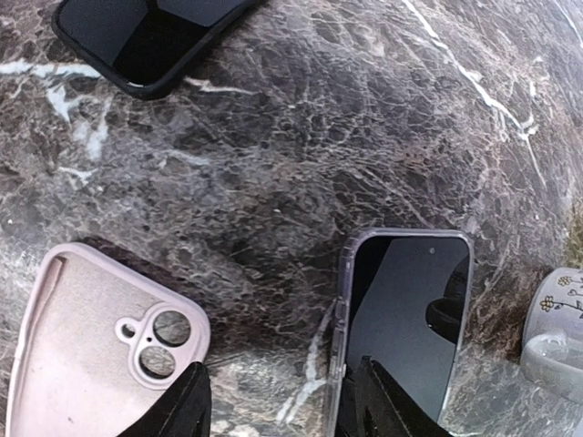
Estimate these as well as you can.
1. If every pixel's y were replaced by height minus y, which side would the black phone seen at [142, 43] land on, left or right?
left
2. Suppose the case seen at [82, 381] gets bumped leftward in the photo. Does that move it toward the centre?
no
